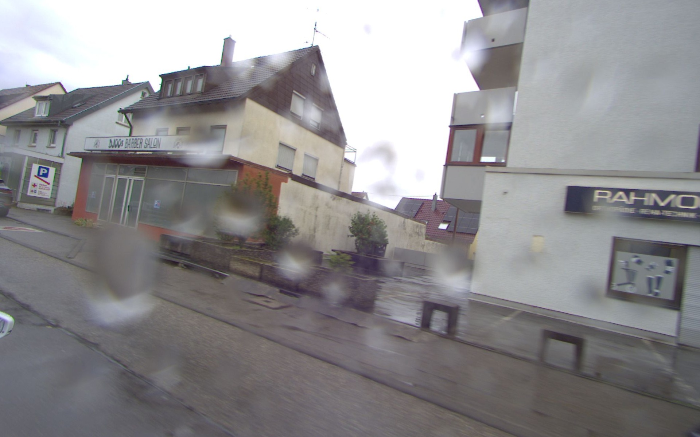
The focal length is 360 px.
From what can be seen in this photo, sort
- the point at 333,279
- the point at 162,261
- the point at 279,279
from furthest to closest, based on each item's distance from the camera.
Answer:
the point at 162,261, the point at 279,279, the point at 333,279

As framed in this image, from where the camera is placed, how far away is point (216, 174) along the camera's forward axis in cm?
1293

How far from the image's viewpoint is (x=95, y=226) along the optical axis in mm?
15835

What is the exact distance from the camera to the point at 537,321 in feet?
29.3

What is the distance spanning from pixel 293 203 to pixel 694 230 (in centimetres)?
1173

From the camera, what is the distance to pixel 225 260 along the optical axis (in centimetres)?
840

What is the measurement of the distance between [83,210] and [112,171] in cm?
299

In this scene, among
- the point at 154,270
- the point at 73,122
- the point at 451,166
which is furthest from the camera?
the point at 73,122

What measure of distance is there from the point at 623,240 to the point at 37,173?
101 feet

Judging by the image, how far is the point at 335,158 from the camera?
2138cm

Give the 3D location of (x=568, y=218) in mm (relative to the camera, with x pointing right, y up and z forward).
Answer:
(5338, 234, 8859)

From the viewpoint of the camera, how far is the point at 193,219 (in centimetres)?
1329

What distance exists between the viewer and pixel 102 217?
17.0 metres

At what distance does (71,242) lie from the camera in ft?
36.8

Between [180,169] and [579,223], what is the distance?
13.7m

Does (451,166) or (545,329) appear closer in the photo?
(545,329)

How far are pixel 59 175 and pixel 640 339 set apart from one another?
31.4 metres

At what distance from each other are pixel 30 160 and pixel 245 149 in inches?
685

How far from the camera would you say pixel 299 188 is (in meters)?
14.6

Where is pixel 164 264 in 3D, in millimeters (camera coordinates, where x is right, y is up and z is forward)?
(-4764, -902, 9171)

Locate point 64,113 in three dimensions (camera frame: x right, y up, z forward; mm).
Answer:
(-20888, 8073, 26170)

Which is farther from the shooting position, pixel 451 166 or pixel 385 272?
pixel 385 272

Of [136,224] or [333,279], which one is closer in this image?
[333,279]
